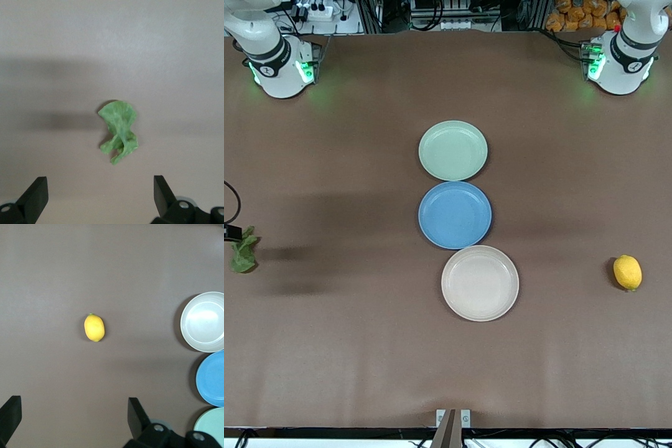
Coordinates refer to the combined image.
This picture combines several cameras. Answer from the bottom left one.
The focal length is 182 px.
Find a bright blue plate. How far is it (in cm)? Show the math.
Pixel: (216, 378)
Edge pixels: (214, 353), (214, 405)
Size in pixels = 405 - 353 = 52 px
Real size: about 18.3 cm
Distance from the camera = focal length * real size / size in pixels = 182 * 18.3 / 52 = 64.0 cm
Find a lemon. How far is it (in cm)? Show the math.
Pixel: (94, 327)
Edge pixels: (92, 313), (96, 341)
Size in pixels = sqrt((96 - 92)^2 + (341 - 313)^2) = 28 px
Real size: about 9.1 cm
Distance from the camera = focal length * real size / size in pixels = 182 * 9.1 / 28 = 59.1 cm
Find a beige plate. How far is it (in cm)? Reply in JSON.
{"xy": [208, 322], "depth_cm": 59.5}
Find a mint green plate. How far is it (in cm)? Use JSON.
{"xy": [216, 428], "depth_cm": 62.9}
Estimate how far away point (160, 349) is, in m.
0.619
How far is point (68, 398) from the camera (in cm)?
64.4
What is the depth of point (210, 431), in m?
0.630
